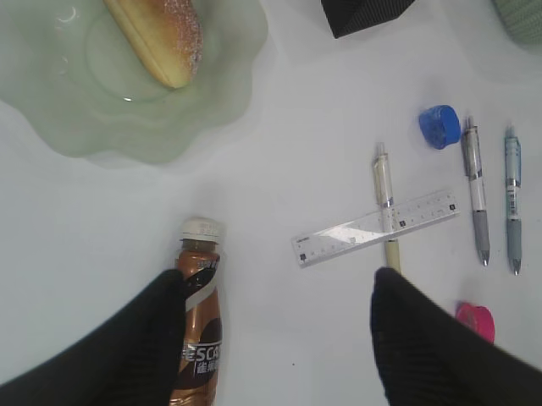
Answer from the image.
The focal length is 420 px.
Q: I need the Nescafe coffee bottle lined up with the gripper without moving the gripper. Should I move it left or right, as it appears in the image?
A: right
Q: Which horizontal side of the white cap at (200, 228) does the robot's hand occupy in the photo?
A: right
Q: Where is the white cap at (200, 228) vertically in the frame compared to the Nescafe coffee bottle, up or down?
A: up
